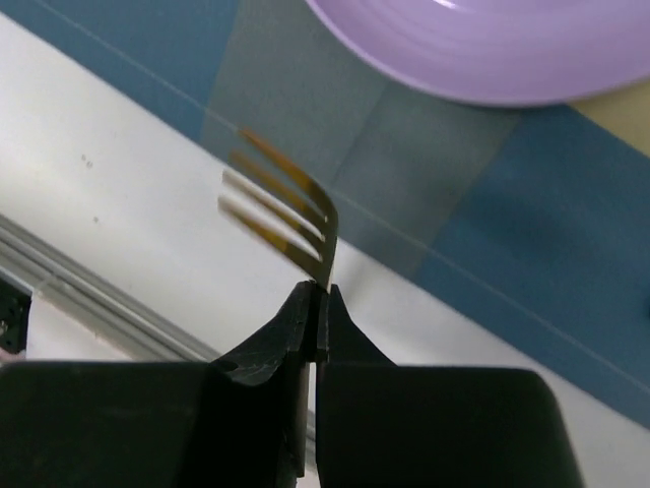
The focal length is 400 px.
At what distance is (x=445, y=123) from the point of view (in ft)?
0.593

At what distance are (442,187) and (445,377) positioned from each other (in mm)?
170

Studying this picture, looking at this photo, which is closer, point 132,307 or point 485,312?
point 485,312

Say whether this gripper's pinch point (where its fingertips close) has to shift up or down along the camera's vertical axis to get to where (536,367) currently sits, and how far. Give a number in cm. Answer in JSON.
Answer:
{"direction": "down", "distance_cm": 5.0}

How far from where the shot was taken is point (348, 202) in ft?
0.686

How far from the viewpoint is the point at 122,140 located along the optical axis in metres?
0.236

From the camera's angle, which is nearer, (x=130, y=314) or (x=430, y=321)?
(x=430, y=321)

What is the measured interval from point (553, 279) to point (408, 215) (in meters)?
0.077

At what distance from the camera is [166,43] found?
20.3 centimetres

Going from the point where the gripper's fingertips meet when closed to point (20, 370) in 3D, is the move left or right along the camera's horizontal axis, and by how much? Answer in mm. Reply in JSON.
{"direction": "left", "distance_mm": 21}

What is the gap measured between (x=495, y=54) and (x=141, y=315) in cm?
28.0

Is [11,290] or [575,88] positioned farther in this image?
[11,290]

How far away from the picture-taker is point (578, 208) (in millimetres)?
179

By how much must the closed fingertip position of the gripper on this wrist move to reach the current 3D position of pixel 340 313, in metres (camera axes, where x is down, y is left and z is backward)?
(0.001, -0.008, 0.039)

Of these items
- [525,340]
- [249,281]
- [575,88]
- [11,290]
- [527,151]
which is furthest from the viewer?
[11,290]

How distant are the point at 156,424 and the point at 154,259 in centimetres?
25.9

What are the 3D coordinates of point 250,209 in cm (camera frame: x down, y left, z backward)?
(-1.8, 4.7, -22.6)

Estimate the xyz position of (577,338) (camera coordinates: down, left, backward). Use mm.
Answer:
(50, -125, -203)

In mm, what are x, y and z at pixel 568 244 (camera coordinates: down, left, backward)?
(2, -110, -186)

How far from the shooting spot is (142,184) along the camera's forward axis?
0.801 feet

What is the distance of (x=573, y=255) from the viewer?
0.616 ft

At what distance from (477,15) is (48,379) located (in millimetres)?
182

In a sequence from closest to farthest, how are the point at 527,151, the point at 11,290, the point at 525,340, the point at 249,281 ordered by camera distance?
1. the point at 527,151
2. the point at 525,340
3. the point at 249,281
4. the point at 11,290

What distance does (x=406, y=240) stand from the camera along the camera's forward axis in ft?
0.684

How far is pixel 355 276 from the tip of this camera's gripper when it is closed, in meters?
0.080

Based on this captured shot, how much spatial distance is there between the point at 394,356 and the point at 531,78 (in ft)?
0.540

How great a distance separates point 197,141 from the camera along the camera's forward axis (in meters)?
0.220
